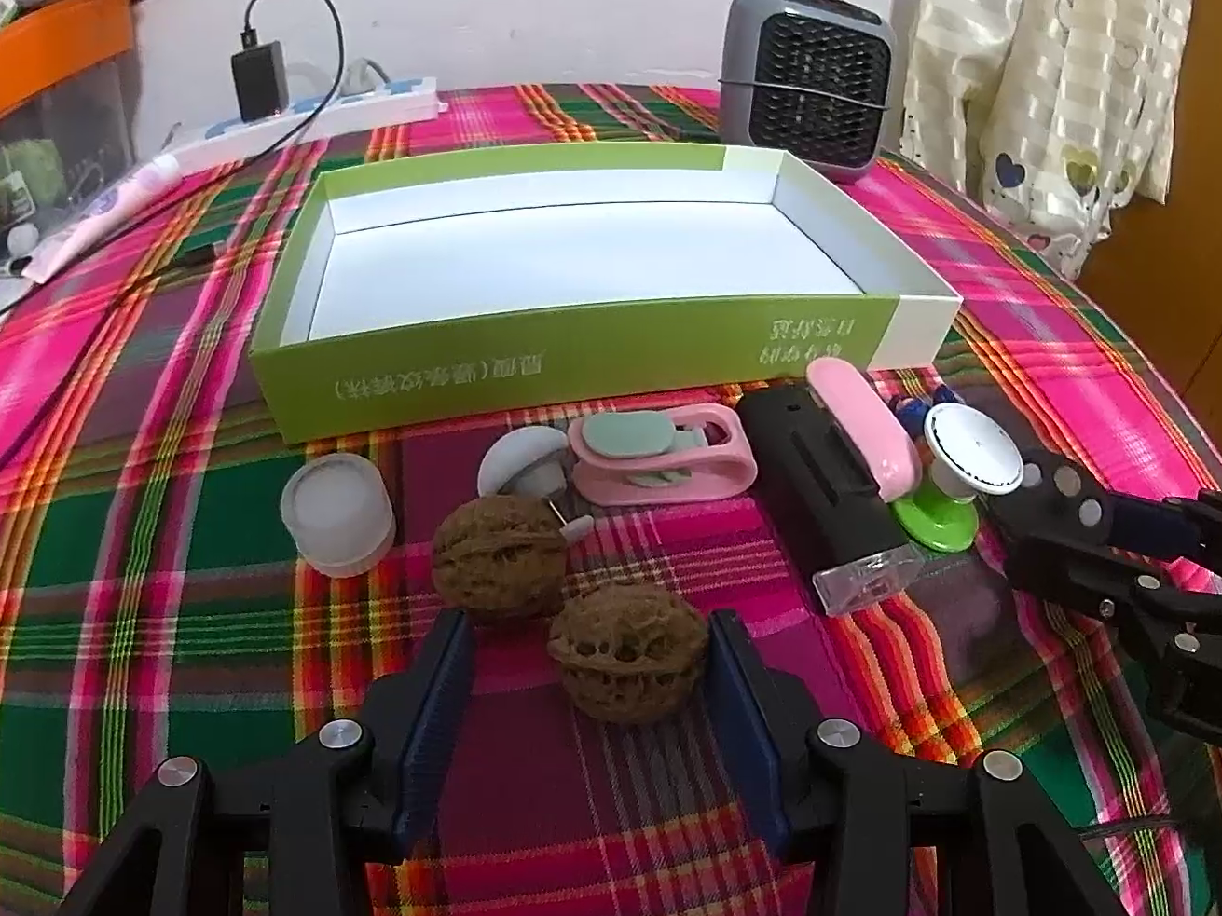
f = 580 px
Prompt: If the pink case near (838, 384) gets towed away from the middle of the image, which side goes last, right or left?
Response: left

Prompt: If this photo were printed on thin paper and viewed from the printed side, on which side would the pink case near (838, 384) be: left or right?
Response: right

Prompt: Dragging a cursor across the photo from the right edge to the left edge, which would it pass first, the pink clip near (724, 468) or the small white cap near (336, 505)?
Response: the pink clip

